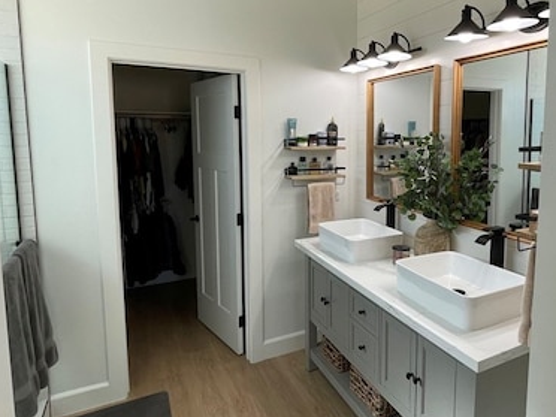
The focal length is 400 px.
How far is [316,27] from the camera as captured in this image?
2.73m

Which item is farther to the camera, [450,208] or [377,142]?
[377,142]

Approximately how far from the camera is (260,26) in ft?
8.56

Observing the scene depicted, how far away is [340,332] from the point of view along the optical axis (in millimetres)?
2378

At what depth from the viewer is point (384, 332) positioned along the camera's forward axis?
75.7 inches

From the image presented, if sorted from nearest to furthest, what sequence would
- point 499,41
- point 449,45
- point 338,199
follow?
1. point 499,41
2. point 449,45
3. point 338,199

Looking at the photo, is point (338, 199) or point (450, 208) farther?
point (338, 199)

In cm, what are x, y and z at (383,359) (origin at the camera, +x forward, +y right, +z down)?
(196, 53, 74)

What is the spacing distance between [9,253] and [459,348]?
6.87 feet

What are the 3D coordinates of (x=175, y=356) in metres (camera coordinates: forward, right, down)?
(3.16, -0.69, 1.06)

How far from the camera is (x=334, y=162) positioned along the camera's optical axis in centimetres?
295

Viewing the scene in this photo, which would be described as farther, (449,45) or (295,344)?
(295,344)

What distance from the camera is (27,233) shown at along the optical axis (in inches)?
95.3

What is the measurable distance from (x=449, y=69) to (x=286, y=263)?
1734 millimetres

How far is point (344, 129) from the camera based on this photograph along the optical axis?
2.92 m

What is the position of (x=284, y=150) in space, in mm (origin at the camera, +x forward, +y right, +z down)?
(2811, 71, -417)

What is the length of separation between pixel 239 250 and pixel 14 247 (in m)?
1.23

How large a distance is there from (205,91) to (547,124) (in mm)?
2832

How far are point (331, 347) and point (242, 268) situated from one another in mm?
817

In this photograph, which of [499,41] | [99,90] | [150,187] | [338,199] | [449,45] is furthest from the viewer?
[150,187]

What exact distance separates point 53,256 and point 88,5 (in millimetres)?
1385

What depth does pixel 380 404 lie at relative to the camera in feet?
7.23

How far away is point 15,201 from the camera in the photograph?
2.37 metres
